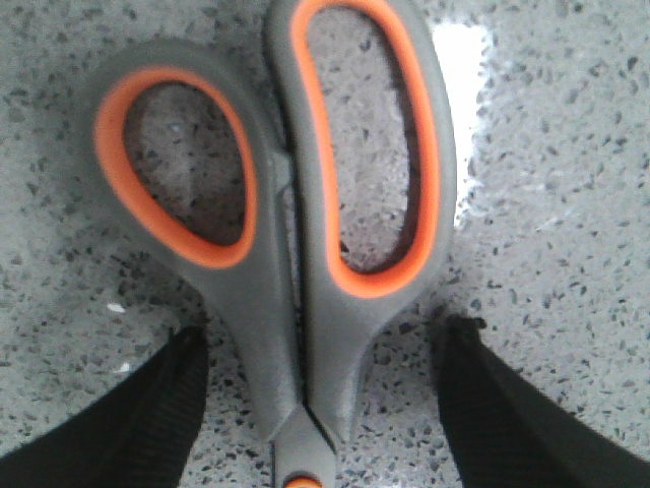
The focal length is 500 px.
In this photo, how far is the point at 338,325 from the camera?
112 millimetres

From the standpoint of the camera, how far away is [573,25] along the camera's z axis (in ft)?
0.355

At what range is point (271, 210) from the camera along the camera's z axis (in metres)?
0.108

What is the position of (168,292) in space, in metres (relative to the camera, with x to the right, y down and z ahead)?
(-0.038, 0.017, 0.122)

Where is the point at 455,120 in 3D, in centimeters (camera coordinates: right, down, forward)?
(2.9, -2.3, 11.2)

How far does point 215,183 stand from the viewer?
11.6 centimetres

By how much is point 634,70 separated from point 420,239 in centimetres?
5.9

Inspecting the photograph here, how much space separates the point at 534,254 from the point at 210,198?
78 millimetres

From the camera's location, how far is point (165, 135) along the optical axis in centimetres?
11.4

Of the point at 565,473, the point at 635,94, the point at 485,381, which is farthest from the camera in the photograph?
the point at 635,94

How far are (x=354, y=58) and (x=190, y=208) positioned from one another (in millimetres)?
51

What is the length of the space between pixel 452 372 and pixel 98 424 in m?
0.069

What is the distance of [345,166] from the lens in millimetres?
115

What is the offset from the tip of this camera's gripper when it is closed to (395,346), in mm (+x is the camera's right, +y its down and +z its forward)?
(18, -2, 9)

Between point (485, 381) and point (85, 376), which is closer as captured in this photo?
point (485, 381)

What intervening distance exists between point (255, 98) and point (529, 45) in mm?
60

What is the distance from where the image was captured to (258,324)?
0.114 meters

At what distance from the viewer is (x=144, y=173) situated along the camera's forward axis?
11.5 cm

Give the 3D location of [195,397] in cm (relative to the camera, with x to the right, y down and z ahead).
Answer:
(-2.7, 3.6, 10.5)

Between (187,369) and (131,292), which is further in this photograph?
(131,292)

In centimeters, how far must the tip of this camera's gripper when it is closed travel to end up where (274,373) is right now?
1.2

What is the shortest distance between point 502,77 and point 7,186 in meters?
0.114

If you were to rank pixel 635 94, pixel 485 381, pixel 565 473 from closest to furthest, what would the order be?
pixel 565 473 < pixel 485 381 < pixel 635 94

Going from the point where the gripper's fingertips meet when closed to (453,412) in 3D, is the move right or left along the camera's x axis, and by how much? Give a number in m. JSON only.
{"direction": "right", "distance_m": 0.027}

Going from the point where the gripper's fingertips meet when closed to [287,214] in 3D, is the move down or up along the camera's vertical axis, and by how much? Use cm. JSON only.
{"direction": "up", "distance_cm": 3.5}

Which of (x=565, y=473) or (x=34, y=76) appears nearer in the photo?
(x=565, y=473)

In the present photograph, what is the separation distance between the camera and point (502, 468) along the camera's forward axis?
0.273ft
